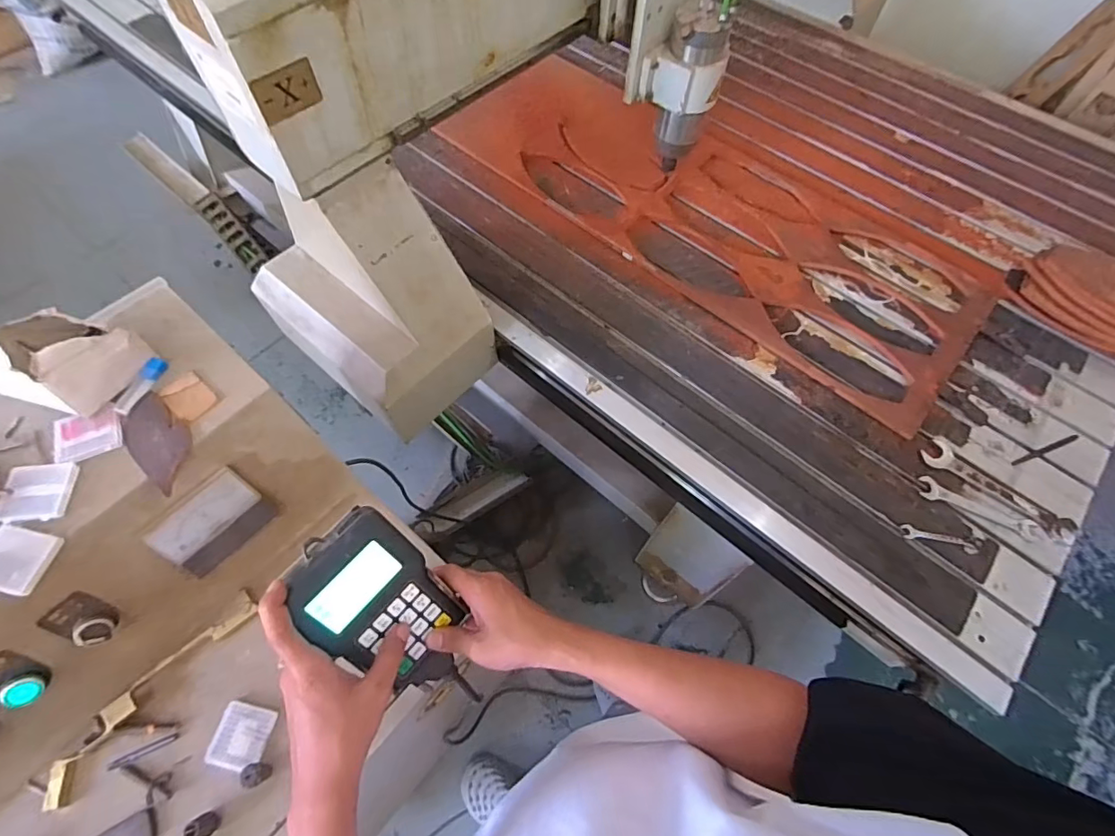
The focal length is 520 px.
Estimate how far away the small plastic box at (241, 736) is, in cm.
52.3
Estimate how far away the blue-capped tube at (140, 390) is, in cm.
53.6
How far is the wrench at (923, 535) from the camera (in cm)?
82.8
